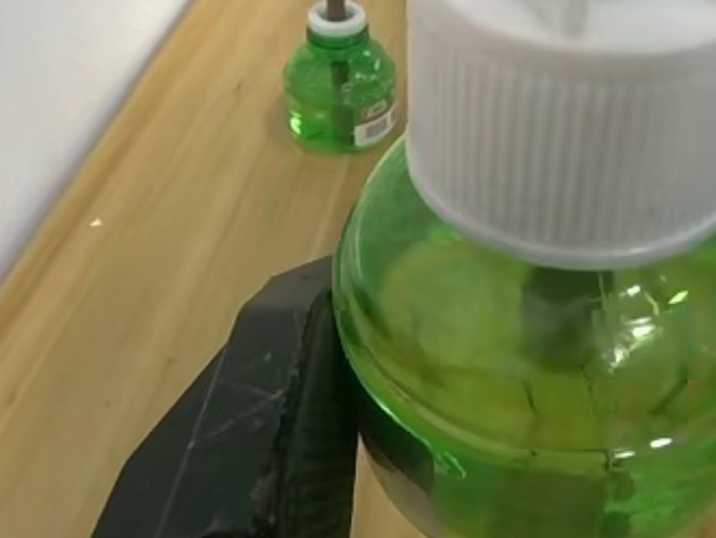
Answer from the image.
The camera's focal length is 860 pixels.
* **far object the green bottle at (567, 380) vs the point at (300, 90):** point at (300, 90)
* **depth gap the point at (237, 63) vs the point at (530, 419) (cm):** 30.5
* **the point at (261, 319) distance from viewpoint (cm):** 7.7
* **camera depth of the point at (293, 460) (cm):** 6.6
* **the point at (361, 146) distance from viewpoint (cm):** 32.1
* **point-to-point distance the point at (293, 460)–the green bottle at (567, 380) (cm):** 2.1
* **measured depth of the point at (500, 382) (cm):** 6.6
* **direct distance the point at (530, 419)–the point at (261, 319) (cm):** 2.5
